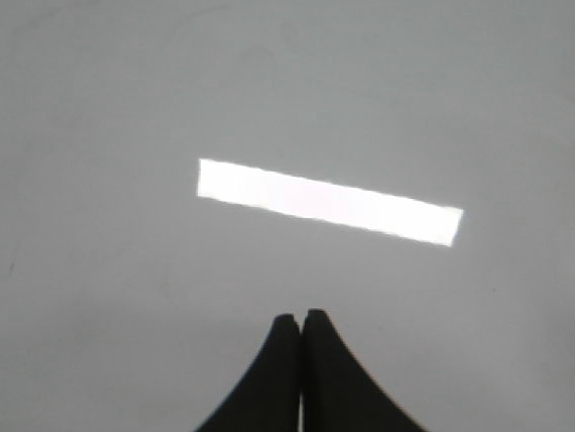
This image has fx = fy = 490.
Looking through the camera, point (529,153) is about 30.0 cm away.
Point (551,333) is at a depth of 26.2 cm.
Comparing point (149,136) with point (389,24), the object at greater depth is point (389,24).
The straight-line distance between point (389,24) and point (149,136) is 17.5 cm.
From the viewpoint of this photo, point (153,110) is 29.0 cm away.
